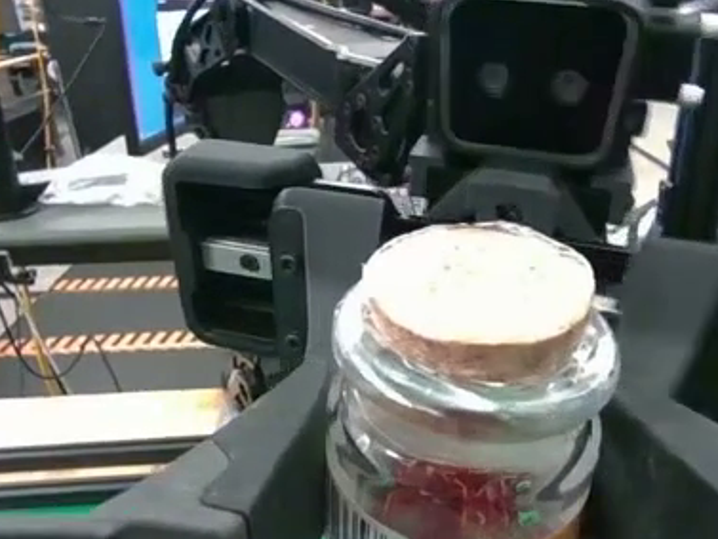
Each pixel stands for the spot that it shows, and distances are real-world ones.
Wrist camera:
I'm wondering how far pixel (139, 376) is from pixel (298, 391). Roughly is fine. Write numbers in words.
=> Two hundred forty-two centimetres
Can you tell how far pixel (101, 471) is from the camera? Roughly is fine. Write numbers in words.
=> Sixty-four centimetres
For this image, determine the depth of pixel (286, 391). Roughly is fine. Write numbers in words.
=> Nine centimetres
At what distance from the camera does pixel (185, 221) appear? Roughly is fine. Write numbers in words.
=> Seventeen centimetres
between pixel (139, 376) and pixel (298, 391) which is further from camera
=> Pixel (139, 376)
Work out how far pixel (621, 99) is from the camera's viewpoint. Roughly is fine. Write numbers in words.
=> Fourteen centimetres
